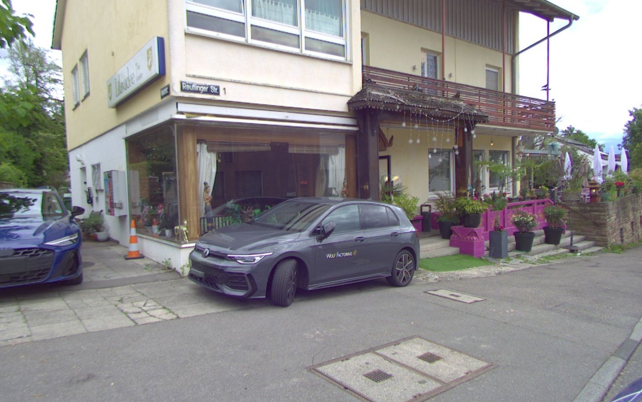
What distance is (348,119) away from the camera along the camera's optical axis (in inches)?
371

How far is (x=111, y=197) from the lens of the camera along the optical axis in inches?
368

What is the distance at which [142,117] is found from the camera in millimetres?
8319

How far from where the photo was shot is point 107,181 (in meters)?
9.53

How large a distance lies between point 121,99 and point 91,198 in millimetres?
4788

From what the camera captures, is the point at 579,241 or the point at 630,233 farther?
the point at 630,233

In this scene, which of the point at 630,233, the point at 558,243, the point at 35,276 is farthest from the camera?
the point at 630,233

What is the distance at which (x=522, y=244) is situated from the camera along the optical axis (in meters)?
12.8

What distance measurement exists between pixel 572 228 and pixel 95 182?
645 inches

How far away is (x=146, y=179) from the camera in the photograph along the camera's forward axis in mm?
11128

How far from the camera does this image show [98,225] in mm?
10790

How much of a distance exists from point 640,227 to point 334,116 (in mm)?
18173

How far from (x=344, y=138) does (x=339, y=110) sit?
27.9 inches

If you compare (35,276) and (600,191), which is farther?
(600,191)

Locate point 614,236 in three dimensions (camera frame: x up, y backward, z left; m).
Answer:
(-1.19, -15.51, -10.12)

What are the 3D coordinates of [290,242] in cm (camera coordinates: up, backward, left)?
(-53, -560, 42)

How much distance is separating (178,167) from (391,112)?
519 cm

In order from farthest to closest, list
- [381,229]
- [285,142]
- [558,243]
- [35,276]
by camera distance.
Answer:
[558,243] > [285,142] > [381,229] > [35,276]

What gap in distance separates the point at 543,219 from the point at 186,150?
1300cm

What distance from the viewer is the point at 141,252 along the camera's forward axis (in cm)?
871

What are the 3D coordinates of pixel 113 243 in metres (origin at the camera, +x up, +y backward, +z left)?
(-1.04, -10.13, 5.25)

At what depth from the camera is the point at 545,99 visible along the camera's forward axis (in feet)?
51.1

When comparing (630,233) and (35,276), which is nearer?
(35,276)
